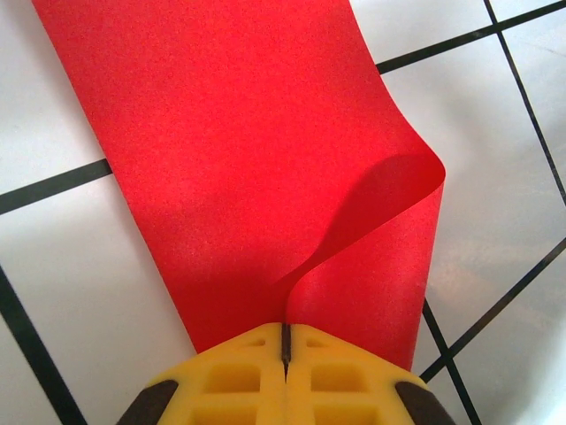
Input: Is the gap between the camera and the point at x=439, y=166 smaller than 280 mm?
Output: Yes
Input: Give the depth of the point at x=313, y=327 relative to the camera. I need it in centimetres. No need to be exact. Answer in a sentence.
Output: The camera sees the point at x=313, y=327 at a depth of 10 cm.
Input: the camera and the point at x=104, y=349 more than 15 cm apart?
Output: No
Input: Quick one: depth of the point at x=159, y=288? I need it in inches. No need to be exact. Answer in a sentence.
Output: The range from the camera to the point at x=159, y=288 is 3 in.
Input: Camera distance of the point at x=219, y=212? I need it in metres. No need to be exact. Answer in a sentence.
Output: Along the camera's viewing axis, the point at x=219, y=212 is 0.09 m out.
